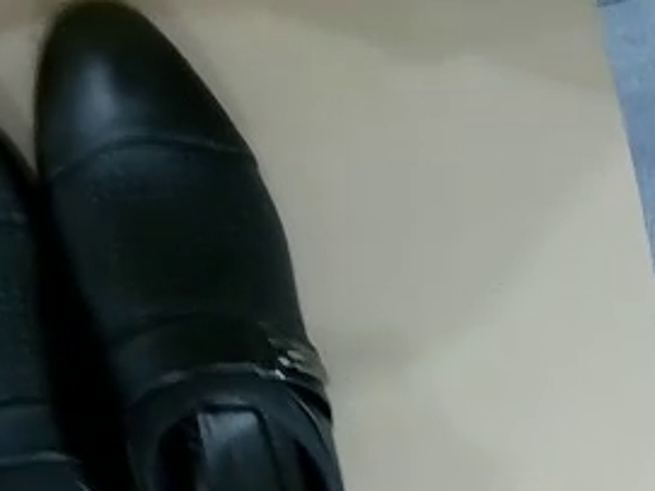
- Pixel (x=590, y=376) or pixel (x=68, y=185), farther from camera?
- Between pixel (x=590, y=376) and pixel (x=68, y=185), the one lying at greater depth is pixel (x=590, y=376).
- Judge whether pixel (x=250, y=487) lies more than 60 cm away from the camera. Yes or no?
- No.
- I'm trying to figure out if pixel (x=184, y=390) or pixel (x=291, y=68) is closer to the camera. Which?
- Measured from the camera, the closer of pixel (x=184, y=390) and pixel (x=291, y=68) is pixel (x=184, y=390).
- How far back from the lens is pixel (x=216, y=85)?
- Pixel (x=216, y=85) lies at roughly 38 cm from the camera.
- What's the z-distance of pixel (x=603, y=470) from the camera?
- The depth of pixel (x=603, y=470) is 42 cm.
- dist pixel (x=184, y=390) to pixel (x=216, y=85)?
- The vector from pixel (x=184, y=390) to pixel (x=216, y=85) has a length of 15 cm.
